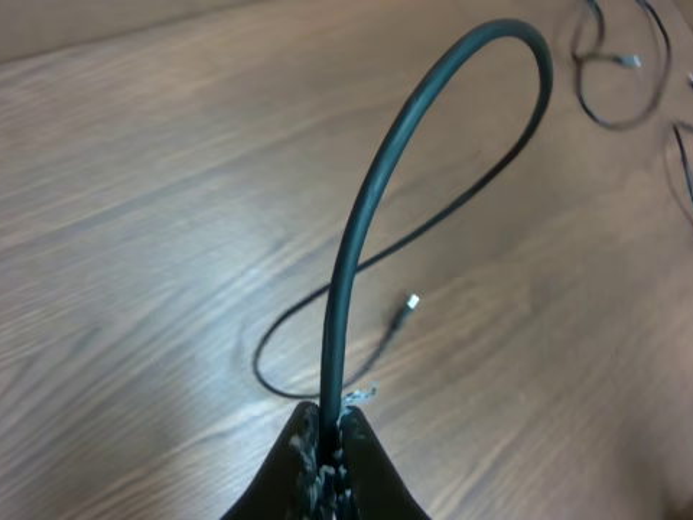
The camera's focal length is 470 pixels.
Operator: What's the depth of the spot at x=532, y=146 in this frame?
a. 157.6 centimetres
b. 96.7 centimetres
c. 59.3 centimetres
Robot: c
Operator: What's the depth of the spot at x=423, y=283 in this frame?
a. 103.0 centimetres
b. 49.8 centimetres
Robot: b
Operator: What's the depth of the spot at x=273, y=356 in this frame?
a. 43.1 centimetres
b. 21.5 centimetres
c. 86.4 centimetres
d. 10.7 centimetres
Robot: a
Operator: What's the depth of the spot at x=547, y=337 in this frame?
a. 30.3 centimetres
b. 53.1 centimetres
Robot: b
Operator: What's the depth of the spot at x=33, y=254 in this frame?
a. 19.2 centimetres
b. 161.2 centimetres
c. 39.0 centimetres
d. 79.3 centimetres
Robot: c
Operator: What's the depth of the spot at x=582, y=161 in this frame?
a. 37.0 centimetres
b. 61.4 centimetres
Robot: b
